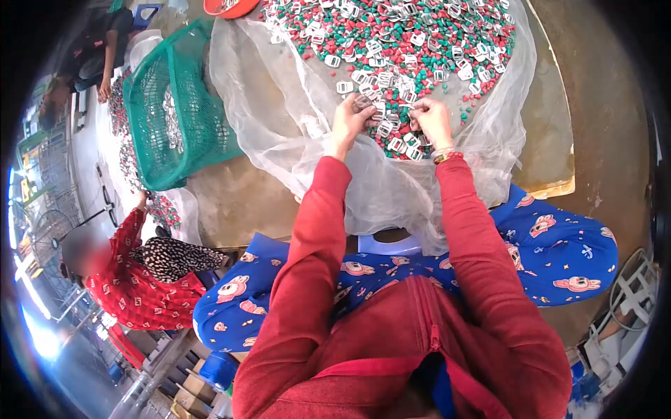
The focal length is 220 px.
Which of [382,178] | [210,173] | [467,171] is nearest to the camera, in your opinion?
[467,171]

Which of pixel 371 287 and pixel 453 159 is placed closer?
pixel 453 159

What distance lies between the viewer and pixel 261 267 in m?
0.361

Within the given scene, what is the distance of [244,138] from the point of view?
0.411m

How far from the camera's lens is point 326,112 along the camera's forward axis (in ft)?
1.547

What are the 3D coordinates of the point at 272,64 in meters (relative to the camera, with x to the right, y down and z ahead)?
(-0.178, -0.394, 0.446)

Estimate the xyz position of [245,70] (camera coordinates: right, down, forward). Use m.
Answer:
(-0.287, -0.435, 0.496)

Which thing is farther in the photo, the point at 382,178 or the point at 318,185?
the point at 382,178

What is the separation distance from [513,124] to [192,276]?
43.99 inches

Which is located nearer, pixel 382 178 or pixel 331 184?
pixel 331 184

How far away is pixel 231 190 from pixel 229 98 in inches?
12.34

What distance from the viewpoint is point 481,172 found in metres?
0.353

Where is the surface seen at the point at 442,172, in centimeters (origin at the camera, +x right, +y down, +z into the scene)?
(18.0, -7.2, 34.2)

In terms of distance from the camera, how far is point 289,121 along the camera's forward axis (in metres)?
0.512

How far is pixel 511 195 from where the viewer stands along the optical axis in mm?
324

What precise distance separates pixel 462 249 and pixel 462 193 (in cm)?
9.1

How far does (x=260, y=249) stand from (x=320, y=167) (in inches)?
7.69

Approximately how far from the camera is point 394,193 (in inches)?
18.52

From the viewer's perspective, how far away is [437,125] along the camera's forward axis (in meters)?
0.341

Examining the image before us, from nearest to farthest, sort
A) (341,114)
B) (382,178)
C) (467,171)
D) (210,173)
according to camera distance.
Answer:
(467,171) → (341,114) → (382,178) → (210,173)

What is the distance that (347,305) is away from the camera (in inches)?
14.96

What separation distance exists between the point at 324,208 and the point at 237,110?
313 millimetres

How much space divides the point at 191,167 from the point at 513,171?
88.1 cm
